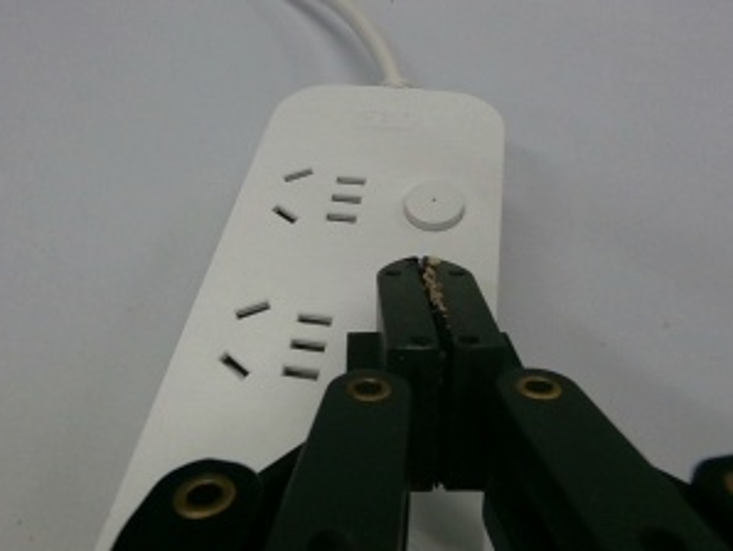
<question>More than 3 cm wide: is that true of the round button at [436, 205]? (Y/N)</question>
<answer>N</answer>
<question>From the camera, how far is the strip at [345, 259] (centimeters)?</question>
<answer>13</answer>
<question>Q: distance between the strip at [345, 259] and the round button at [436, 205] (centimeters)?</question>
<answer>3</answer>
